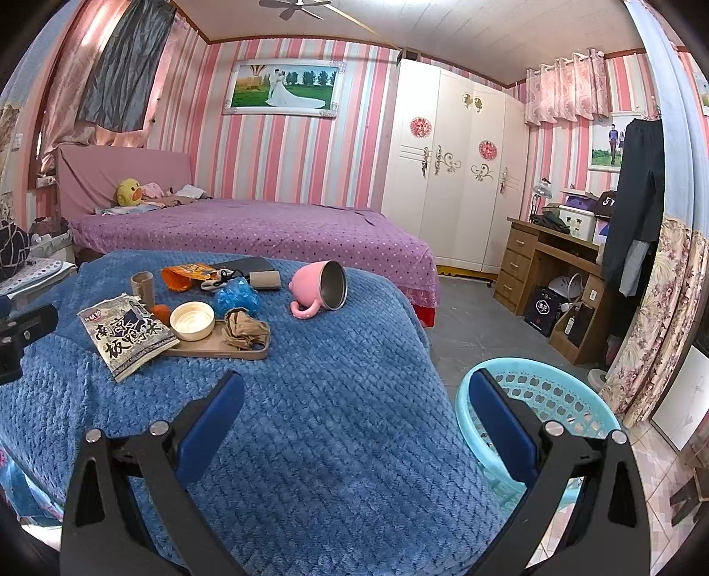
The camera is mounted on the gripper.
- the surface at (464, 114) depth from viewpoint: 2.1 meters
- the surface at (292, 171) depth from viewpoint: 2.8 meters
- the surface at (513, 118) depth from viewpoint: 2.2 meters
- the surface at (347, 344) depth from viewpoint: 0.3 meters
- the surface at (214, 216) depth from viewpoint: 1.4 meters
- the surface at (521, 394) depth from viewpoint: 0.3 meters
